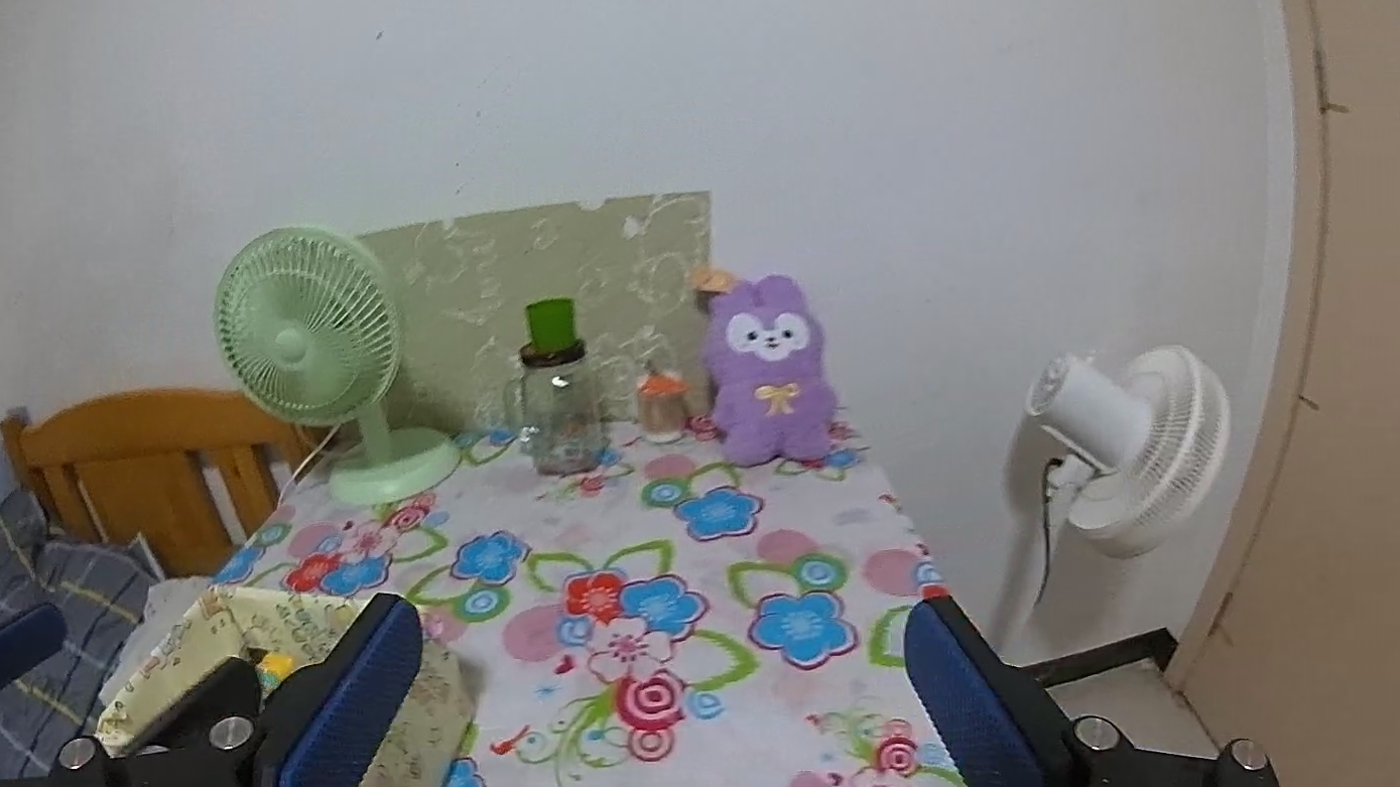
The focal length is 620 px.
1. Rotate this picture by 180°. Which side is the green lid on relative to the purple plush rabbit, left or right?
right
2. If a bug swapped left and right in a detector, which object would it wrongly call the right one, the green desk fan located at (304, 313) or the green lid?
the green desk fan
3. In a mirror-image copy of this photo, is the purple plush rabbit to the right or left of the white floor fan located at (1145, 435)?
right
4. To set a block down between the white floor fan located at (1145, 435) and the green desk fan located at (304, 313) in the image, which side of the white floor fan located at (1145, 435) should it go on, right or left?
left
